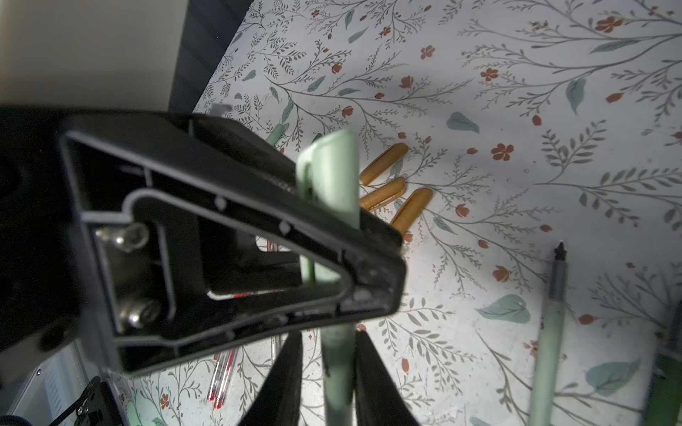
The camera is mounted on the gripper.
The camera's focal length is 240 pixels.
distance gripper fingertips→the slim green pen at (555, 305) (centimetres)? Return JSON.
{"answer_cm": 17.0}

